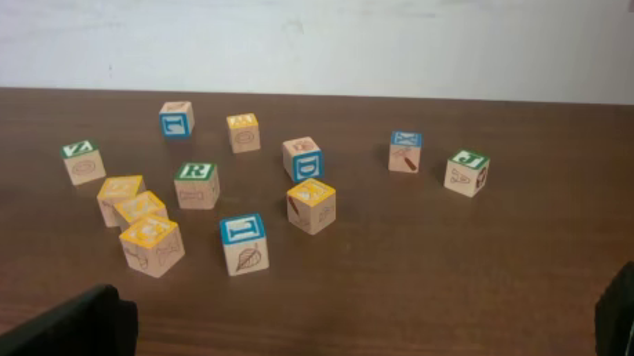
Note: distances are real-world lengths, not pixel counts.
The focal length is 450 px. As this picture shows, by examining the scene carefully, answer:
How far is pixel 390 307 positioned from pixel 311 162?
0.559 feet

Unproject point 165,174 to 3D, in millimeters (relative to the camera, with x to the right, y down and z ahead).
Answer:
(-152, -4, 461)

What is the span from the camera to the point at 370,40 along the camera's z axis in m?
0.57

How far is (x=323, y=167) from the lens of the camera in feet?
1.52

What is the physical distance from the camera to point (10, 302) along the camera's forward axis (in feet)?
1.07

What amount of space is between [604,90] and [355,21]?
350 millimetres

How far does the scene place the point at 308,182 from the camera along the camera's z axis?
15.06 inches

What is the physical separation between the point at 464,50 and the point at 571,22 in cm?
13.3

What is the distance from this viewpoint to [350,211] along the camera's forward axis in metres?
0.40

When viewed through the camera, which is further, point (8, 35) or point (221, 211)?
point (8, 35)

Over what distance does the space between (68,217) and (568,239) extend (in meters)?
0.43

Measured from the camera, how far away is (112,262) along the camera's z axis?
0.36 m

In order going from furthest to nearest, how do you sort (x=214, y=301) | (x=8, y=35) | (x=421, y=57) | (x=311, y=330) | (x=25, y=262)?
(x=8, y=35), (x=421, y=57), (x=25, y=262), (x=214, y=301), (x=311, y=330)

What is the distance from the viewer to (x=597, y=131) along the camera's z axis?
516mm

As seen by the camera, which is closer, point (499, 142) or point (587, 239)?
point (587, 239)

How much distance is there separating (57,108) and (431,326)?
1.802ft

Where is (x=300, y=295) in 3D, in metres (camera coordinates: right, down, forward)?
(-0.011, 0.083, 0.323)

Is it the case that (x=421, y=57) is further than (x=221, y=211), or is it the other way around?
(x=421, y=57)

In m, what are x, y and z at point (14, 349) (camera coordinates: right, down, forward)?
(-0.043, 0.024, 0.067)

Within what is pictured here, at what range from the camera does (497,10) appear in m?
0.53

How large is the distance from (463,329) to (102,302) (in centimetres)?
25.9

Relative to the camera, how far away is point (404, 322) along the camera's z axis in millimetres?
300

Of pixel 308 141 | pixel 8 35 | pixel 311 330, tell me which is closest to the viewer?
pixel 311 330
